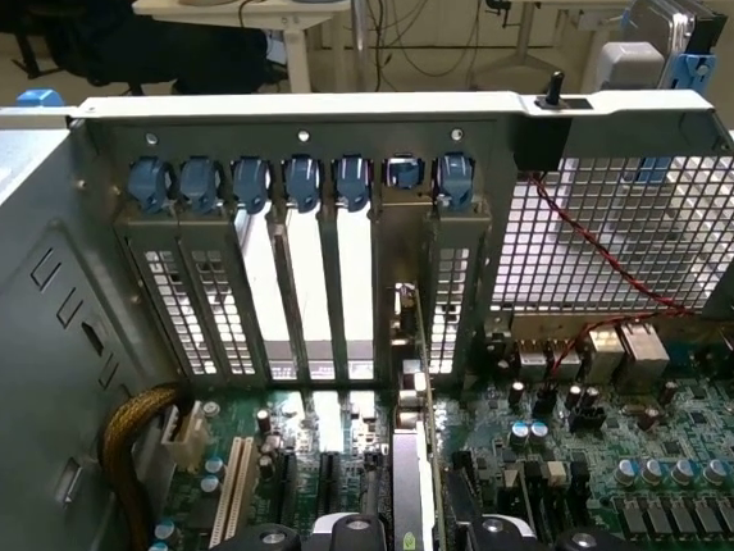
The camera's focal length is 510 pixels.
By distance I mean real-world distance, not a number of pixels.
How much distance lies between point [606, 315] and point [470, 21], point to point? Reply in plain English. Roughly 3.162 metres in a straight line.
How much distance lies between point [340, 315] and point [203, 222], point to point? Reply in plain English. Roughly 0.075 metres in a straight line.
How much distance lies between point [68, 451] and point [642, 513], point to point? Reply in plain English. Roughly 0.232 metres in a straight line.
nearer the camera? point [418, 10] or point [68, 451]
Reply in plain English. Point [68, 451] is closer to the camera.
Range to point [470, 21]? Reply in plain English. Its depth is about 2.989 metres.
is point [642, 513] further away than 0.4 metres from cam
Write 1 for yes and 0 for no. 0
